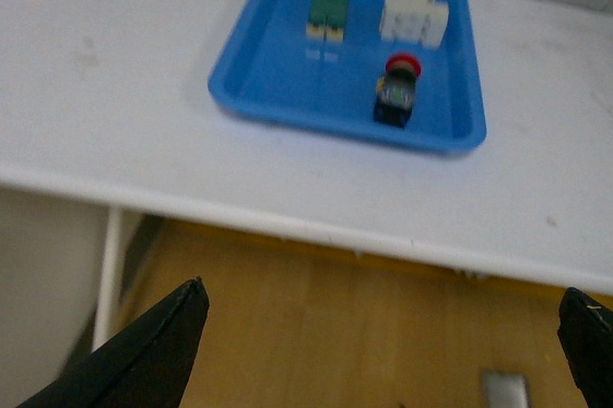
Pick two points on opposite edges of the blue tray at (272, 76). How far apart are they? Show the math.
Real size ≈ 25.9 cm
Edge pixels: (235, 24), (477, 70)
Size in pixels = sqrt((477 - 235)^2 + (70 - 24)^2) = 246 px
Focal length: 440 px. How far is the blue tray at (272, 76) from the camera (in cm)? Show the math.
Distance = focal length * real size / size in pixels = 440 * 25.9 / 246 = 46.3 cm
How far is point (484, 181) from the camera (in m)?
0.414
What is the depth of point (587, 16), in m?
0.645
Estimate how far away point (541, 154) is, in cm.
44.9
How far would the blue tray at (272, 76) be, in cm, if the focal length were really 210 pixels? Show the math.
Distance = focal length * real size / size in pixels = 210 * 25.9 / 246 = 22.1 cm
